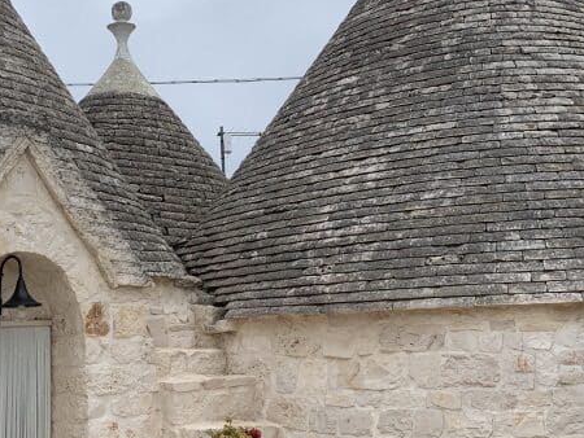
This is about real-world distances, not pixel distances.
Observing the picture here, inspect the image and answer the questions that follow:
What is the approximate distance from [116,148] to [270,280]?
151 inches

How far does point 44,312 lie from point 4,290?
1.23ft

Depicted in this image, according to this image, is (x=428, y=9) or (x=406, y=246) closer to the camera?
(x=406, y=246)

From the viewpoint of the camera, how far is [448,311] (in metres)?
6.82

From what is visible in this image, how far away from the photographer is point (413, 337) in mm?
6947

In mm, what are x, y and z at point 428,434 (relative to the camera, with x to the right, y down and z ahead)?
(992, 1586, 6794)

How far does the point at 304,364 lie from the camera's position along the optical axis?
751cm

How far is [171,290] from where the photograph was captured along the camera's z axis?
794 cm

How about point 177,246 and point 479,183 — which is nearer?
point 479,183

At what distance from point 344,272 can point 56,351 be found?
2437mm

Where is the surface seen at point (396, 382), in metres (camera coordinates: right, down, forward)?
(0.78, 1.24, 6.97)

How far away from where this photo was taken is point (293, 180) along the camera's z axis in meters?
8.61

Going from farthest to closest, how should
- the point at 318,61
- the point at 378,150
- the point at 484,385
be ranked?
1. the point at 318,61
2. the point at 378,150
3. the point at 484,385

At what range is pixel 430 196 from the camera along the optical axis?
740cm

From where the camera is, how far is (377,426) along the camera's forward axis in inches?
277

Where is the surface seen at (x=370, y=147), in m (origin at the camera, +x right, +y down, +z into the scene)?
(0.68, -0.64, 8.16)

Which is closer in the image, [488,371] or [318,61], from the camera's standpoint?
[488,371]

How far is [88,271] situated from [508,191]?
3330 mm

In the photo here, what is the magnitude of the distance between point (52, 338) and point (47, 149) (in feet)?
5.25

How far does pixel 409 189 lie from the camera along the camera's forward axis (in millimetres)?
7553

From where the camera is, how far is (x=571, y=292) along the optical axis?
6422 mm

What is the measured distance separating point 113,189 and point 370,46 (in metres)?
2.96

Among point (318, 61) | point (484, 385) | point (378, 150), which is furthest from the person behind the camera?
point (318, 61)
